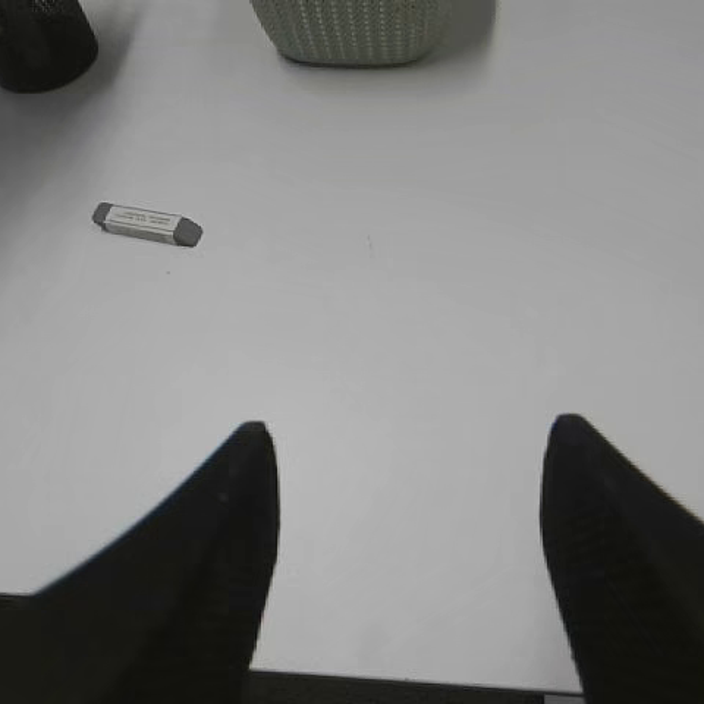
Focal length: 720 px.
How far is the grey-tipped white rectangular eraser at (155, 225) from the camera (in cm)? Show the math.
Real span ~ 6.6 cm
Edges: (94, 214), (199, 234)
Apparent span = sqrt((199 - 94)**2 + (234 - 214)**2) = 107 px
Depth = focal length * real span / apparent span = 720 * 6.6 / 107 = 44.4 cm
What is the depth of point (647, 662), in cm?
7.6
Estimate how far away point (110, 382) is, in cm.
39.6
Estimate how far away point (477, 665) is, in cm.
31.8
